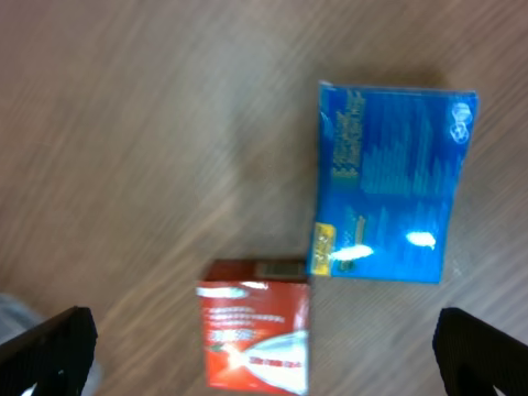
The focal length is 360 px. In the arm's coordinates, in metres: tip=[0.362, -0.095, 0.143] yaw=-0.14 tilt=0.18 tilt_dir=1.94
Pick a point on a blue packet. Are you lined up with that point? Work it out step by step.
Blue packet: pixel (393, 130)
Spot straight below the gripper: (281, 188)
Offset right in the image ≈ 0.062 m
Offset up in the image ≈ 0.043 m
Image right, in the arm's axes = (cos(yaw), sin(yaw)) = (cos(-0.14), sin(-0.14)) = (0.990, -0.140)
Image up, in the arm's axes = (-sin(yaw), cos(yaw)) = (0.140, 0.990)
Move = offset right × image right + offset up × image up = 0.062 × (0.990, -0.140) + 0.043 × (0.140, 0.990) = (0.067, 0.034) m
New position = tip + move = (0.362, -0.095) + (0.067, 0.034) = (0.429, -0.061) m
Distance to move = √(0.067² + 0.034²) = 0.075 m
Lined up (within 0.02 m)? 0.075 ≥ 0.02, so no
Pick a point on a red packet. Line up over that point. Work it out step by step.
Red packet: pixel (252, 290)
Spot straight below the gripper: (281, 188)
Offset right in the image ≈ -0.016 m
Offset up in the image ≈ -0.060 m
Image right, in the arm's axes = (cos(yaw), sin(yaw)) = (cos(-0.14), sin(-0.14)) = (0.990, -0.140)
Image up, in the arm's axes = (-sin(yaw), cos(yaw)) = (0.140, 0.990)
Move = offset right × image right + offset up × image up = -0.016 × (0.990, -0.140) + (-0.060) × (0.140, 0.990) = (-0.024, -0.057) m
New position = tip + move = (0.362, -0.095) + (-0.024, -0.057) = (0.338, -0.152) m
Distance to move = √((-0.024)² + (-0.057)²) = 0.062 m
Lined up before the move (within 0.02 m)? 0.062 ≥ 0.02, so no
